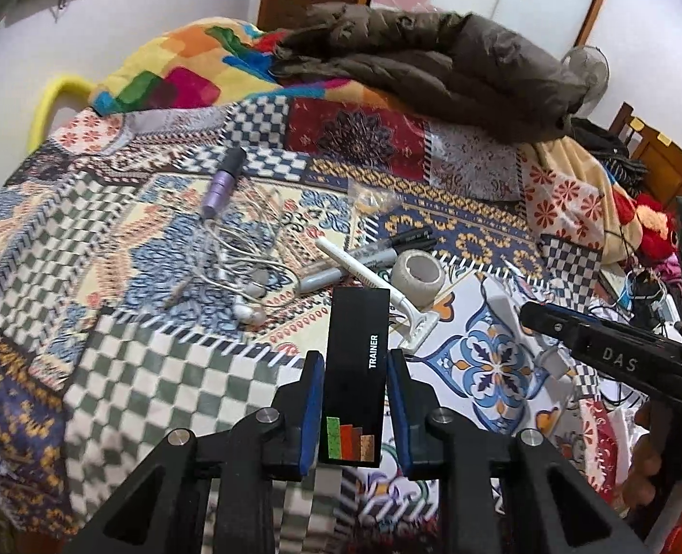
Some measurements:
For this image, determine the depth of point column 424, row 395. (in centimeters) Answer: The estimated depth of point column 424, row 395 from the camera is 8.7 cm.
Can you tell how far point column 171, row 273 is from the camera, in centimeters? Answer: Seen from the camera, point column 171, row 273 lies at a depth of 19.8 cm.
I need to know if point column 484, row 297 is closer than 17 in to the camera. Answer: yes
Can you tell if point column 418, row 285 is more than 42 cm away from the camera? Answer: no
